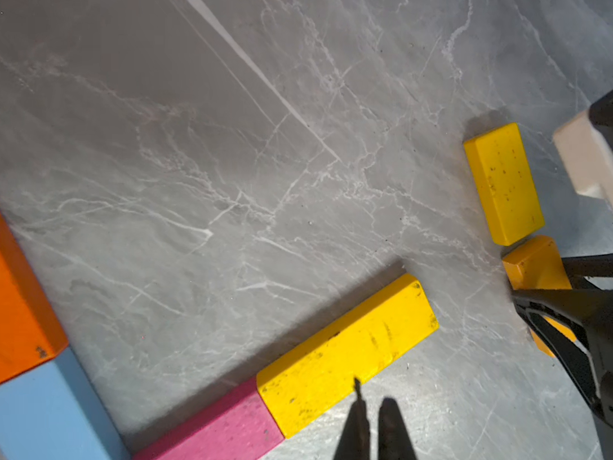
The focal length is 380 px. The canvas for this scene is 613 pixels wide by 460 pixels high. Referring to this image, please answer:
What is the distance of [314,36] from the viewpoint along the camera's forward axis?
18.4 cm

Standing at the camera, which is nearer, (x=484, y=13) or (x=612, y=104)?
(x=612, y=104)

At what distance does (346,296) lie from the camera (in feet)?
0.663

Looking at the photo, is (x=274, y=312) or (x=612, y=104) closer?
(x=612, y=104)

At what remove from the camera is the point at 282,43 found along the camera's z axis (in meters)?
0.183

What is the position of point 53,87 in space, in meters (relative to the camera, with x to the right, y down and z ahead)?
(-0.101, -0.056, 0.174)

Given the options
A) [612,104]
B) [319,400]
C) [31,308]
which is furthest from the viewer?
[319,400]

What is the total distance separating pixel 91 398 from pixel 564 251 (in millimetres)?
261

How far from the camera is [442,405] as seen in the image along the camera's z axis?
0.217 meters

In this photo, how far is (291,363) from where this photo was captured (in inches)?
7.51

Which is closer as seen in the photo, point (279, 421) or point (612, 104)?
point (612, 104)

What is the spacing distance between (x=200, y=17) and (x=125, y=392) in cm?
16.2

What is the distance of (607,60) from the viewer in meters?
0.208

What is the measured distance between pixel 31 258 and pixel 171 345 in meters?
0.065

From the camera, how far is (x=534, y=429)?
8.99 inches

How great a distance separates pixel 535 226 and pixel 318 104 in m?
0.137

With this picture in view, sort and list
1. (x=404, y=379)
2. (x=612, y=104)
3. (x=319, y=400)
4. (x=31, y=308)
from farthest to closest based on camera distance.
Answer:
(x=404, y=379)
(x=319, y=400)
(x=31, y=308)
(x=612, y=104)

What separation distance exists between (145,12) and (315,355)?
16.3cm

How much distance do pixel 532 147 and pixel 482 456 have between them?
0.591 ft

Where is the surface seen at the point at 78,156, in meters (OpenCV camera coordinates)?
(-0.093, -0.029, 0.178)

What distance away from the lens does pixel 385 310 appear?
19.1 cm

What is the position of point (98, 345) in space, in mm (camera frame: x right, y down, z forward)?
(-87, 46, 189)

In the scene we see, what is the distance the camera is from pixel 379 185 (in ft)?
0.648
